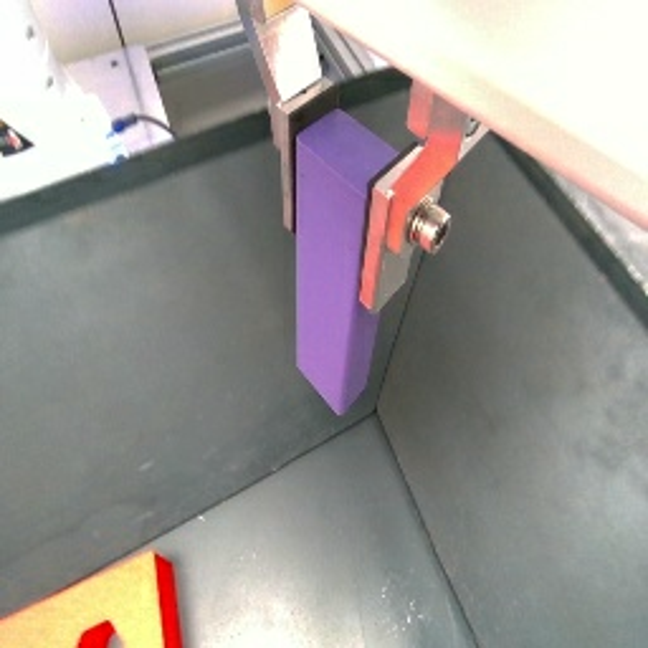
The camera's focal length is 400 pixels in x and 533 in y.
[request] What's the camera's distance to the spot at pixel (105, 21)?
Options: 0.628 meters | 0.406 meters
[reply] 0.628 meters
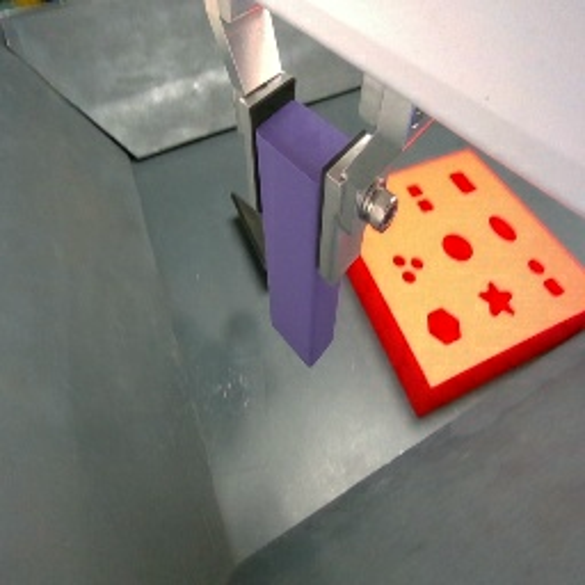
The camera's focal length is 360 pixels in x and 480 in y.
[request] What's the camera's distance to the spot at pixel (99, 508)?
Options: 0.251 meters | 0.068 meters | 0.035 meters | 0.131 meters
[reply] 0.251 meters
